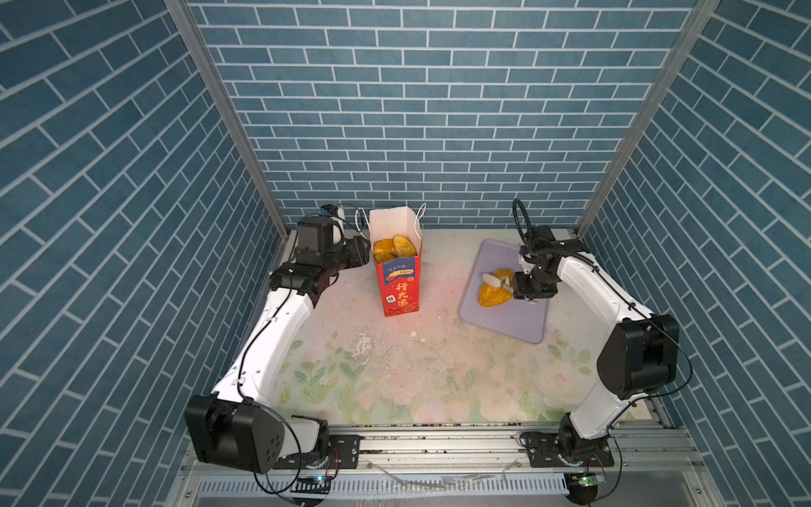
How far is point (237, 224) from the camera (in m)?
0.98
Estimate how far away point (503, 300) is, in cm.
100.1
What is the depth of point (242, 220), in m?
1.00
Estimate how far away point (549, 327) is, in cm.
97.4
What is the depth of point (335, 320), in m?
1.00
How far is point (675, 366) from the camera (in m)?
0.48
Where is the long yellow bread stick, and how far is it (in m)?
(402, 247), 0.987 m
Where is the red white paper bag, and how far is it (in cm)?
(394, 235), 102.1 cm
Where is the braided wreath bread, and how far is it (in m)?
(382, 253), 0.971 m
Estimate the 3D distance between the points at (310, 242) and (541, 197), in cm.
91.5
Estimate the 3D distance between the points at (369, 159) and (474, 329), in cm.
65.5
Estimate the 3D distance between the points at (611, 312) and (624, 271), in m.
0.62
